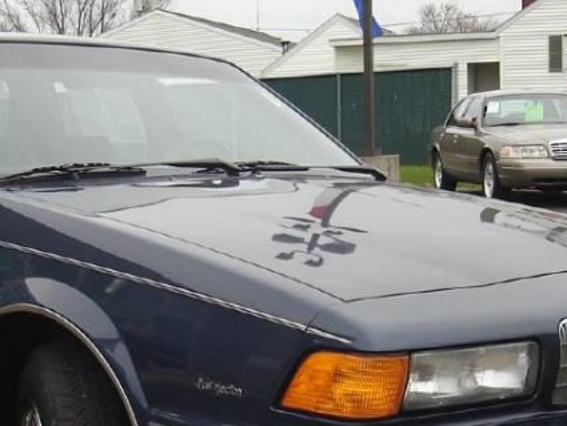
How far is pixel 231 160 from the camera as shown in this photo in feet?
12.9

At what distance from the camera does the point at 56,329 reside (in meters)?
2.99

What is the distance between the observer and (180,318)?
263 cm

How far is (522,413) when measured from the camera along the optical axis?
8.50 feet

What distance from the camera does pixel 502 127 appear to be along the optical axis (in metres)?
15.4

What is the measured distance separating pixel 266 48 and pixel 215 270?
4027 cm

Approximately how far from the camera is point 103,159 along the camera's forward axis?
3665 mm

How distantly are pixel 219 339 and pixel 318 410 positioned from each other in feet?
0.89

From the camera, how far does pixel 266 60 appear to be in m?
42.6

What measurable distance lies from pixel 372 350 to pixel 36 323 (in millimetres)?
1039

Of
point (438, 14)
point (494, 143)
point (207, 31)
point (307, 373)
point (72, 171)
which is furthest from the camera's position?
point (438, 14)

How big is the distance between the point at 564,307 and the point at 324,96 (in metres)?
29.5

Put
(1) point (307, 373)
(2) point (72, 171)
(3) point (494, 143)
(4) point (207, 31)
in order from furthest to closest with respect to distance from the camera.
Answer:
(4) point (207, 31) → (3) point (494, 143) → (2) point (72, 171) → (1) point (307, 373)

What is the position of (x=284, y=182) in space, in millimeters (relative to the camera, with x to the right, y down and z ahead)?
(3, -92, 3737)

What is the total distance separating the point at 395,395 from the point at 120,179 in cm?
139

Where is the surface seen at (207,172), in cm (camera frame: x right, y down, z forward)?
(-24, -12, 376)

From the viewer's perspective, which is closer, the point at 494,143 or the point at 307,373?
the point at 307,373

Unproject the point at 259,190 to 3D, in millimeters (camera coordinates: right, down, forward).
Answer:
(-70, -65, 3526)

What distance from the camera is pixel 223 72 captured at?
4465 millimetres

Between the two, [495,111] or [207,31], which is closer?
[495,111]

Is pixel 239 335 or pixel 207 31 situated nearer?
pixel 239 335

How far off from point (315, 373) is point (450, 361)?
0.93ft

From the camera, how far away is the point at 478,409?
8.36 ft
